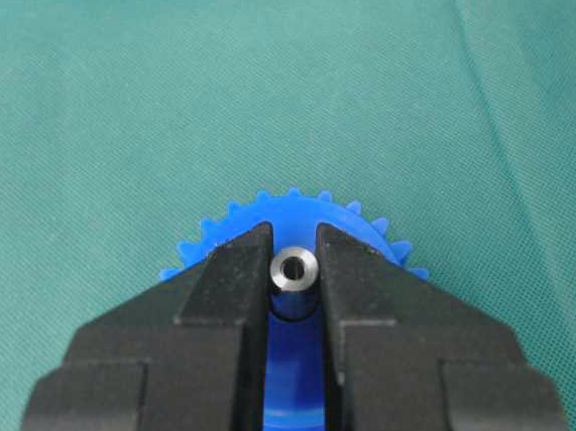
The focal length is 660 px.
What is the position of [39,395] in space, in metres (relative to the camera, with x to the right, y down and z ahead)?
(-0.030, 0.022, 0.080)

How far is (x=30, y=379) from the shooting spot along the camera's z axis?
0.201m

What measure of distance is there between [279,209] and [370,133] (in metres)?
0.077

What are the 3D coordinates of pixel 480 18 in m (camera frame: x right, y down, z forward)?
(0.077, -0.079, 0.262)

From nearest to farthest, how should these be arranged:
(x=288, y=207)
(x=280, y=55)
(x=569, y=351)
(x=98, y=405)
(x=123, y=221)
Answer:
(x=98, y=405) < (x=288, y=207) < (x=569, y=351) < (x=123, y=221) < (x=280, y=55)

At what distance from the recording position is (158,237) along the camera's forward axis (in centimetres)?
22.2

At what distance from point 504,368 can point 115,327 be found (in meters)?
0.053

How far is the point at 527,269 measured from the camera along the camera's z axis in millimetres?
214

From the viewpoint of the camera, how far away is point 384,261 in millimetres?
123

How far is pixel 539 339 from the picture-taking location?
0.203 meters

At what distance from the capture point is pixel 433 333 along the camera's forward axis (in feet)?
0.302

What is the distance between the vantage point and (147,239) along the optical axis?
22.2 centimetres

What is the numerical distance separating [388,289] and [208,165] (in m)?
0.137

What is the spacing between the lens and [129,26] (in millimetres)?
264

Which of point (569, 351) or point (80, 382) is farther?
point (569, 351)

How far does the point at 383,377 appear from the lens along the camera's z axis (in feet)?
0.272

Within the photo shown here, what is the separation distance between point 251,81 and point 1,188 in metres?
0.098

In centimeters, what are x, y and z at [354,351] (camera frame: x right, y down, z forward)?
(0.9, 1.9, 9.1)

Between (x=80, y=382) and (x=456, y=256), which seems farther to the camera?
(x=456, y=256)

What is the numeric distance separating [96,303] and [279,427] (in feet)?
0.288

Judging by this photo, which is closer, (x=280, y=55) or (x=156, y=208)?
(x=156, y=208)

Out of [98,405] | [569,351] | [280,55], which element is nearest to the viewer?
[98,405]

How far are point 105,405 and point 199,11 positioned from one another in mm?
216
